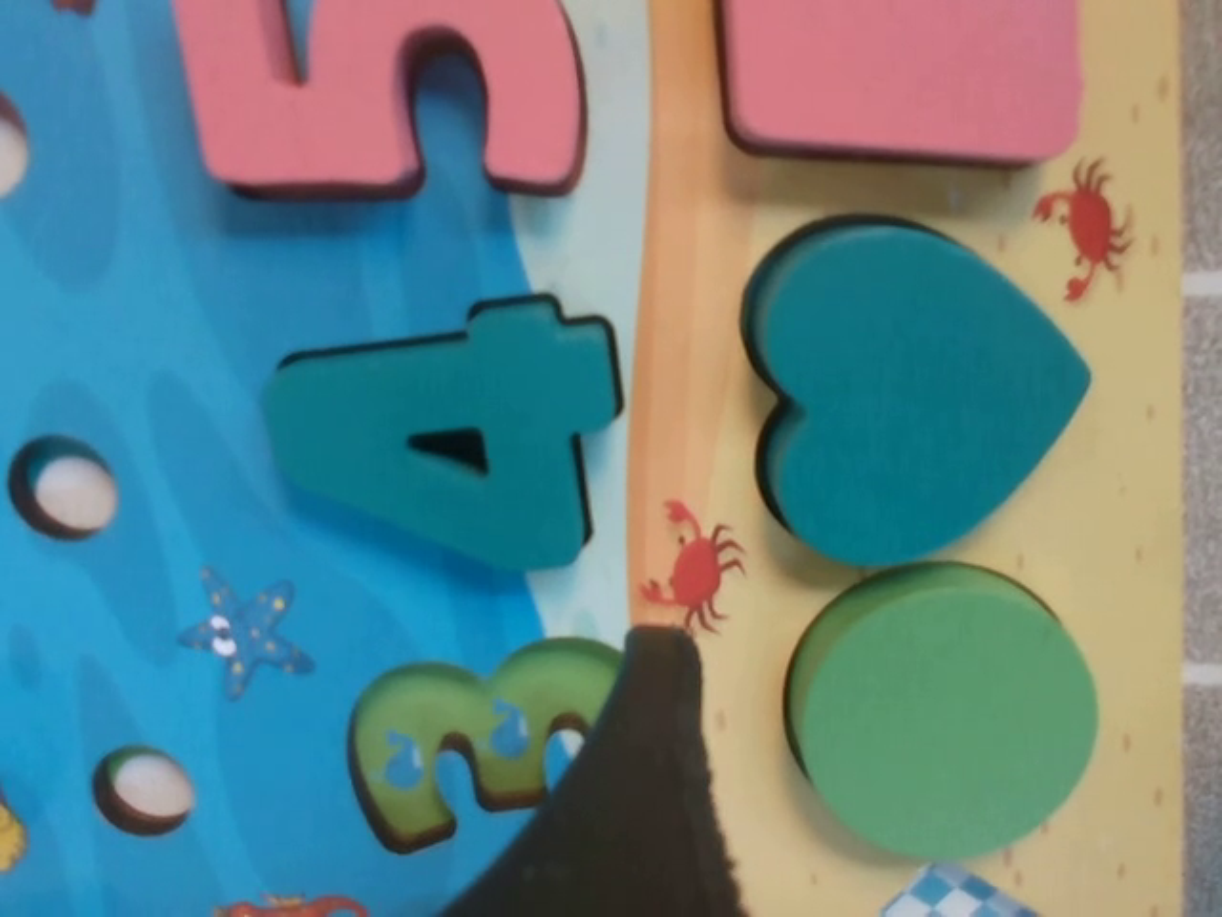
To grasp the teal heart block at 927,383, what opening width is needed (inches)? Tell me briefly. About 1.4 inches across.
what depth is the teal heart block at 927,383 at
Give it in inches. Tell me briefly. Estimated at 4.7 inches.
